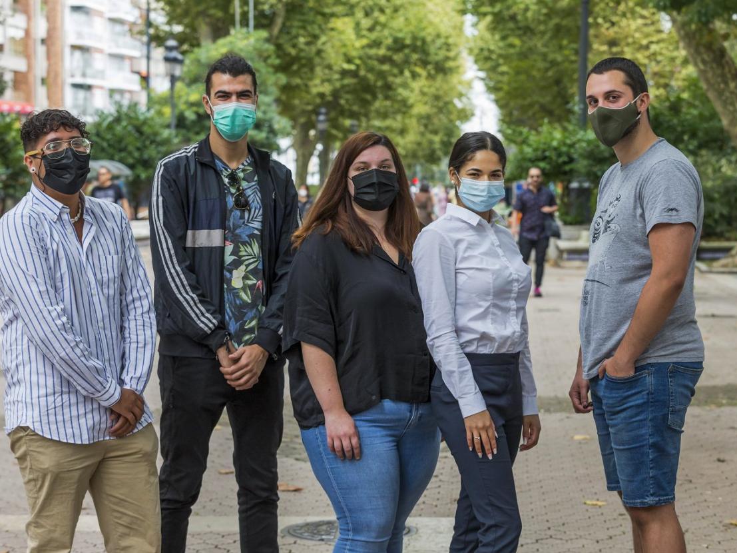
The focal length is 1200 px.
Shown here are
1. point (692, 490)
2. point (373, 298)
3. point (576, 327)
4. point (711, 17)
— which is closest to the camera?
point (373, 298)

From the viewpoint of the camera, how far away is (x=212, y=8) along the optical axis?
4230cm

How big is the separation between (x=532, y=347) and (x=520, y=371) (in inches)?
337

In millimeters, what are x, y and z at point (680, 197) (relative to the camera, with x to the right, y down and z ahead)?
(971, -245, 3758)

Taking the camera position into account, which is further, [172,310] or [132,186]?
[132,186]

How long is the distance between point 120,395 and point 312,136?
5702cm

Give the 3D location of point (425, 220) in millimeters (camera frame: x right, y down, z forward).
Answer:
(992, -974, 21125)

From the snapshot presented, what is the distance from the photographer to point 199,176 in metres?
4.49

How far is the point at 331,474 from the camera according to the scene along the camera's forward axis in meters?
3.83

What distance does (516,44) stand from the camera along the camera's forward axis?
135 ft

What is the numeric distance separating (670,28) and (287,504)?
108ft

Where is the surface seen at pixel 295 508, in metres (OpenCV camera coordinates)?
(-0.40, 1.27, 6.58)

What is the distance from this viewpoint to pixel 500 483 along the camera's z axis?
377 centimetres

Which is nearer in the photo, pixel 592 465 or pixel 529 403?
pixel 529 403

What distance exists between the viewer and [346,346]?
12.5 feet

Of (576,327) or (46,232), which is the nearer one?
(46,232)

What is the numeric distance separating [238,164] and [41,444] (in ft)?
4.49

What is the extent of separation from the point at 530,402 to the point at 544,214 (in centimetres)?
1369

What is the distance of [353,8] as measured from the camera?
1896 inches

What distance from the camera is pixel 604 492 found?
6.75 metres

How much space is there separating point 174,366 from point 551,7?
1311 inches

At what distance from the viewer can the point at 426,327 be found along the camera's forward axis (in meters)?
3.82

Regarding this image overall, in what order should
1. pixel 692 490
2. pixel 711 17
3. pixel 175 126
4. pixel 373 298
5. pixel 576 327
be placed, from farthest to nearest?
pixel 175 126, pixel 711 17, pixel 576 327, pixel 692 490, pixel 373 298
